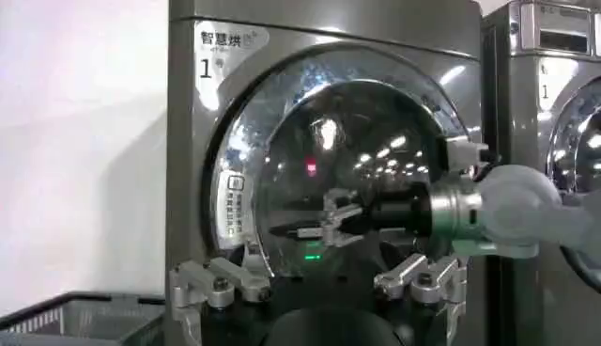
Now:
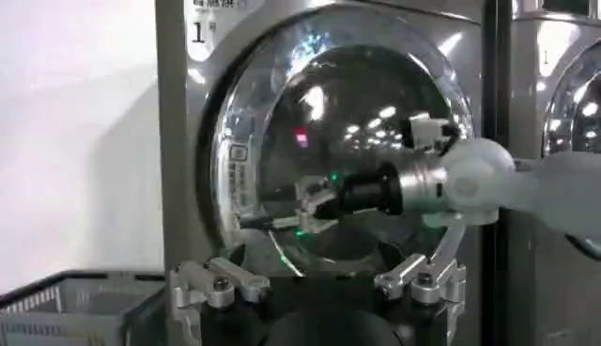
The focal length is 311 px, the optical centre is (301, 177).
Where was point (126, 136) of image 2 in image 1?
[138, 161]
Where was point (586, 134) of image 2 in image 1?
[593, 166]
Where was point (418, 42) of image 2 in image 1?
[417, 77]
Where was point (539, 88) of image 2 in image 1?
[540, 121]
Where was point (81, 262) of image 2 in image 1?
[87, 285]
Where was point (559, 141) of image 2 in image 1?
[564, 172]
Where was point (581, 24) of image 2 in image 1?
[580, 61]
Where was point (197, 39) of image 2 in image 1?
[205, 75]
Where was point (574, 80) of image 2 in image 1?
[575, 113]
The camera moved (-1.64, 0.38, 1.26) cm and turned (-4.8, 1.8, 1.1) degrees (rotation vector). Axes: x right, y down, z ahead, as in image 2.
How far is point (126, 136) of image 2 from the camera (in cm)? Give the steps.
Same point in image 1: (138, 161)
Lens distortion: small
Without the rotation = (138, 161) rotated by (4.8, -1.8, -1.1) degrees = (123, 138)
Shift in x = 123 − 126 = -3 px, too small to triangulate
Depth by eye ≈ 114.2 cm
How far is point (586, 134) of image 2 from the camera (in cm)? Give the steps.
Same point in image 1: (593, 166)
Lens distortion: small
Without the rotation = (593, 166) rotated by (4.8, -1.8, -1.1) degrees = (577, 135)
Shift in x = 577 − 586 = -9 px, too small to triangulate
Depth by eye ≈ 75.4 cm
